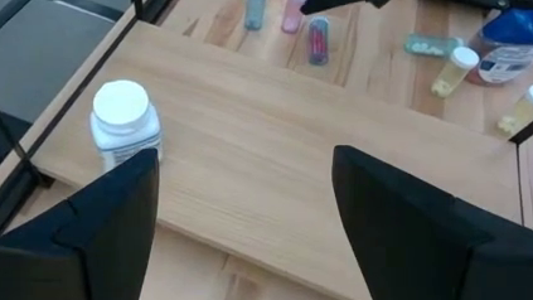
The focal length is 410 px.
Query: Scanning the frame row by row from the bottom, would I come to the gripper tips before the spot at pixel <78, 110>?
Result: Yes
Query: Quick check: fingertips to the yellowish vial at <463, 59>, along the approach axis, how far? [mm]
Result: 321mm
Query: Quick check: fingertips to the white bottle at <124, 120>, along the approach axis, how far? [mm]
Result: 159mm
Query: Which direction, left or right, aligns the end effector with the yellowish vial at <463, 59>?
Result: Right
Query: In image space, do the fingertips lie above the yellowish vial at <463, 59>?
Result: No
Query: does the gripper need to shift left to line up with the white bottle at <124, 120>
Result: Yes
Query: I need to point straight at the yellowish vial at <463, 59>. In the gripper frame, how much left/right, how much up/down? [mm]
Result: Right: 259mm; down: 57mm
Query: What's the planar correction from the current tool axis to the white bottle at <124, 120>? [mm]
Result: Left: 68mm; down: 56mm
